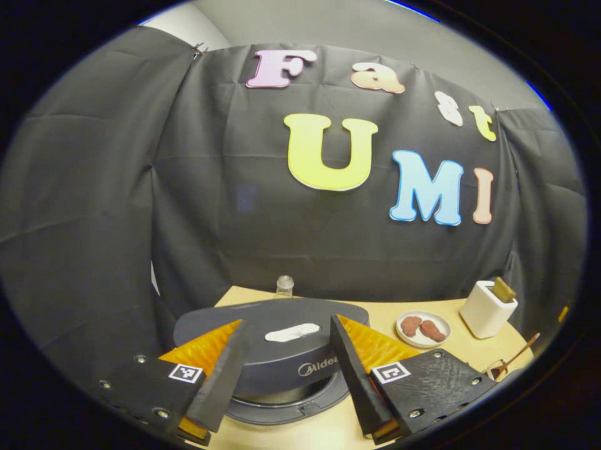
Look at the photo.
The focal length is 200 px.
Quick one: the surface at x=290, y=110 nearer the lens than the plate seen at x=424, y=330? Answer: no
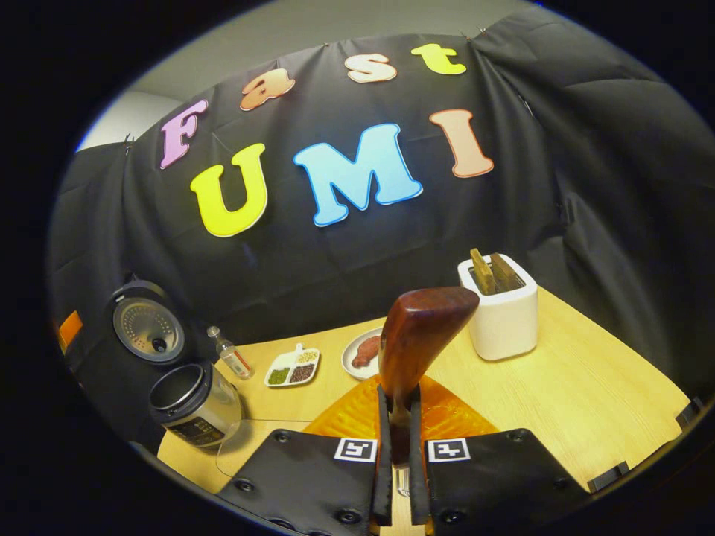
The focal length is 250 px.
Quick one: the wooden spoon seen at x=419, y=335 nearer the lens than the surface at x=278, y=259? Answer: yes
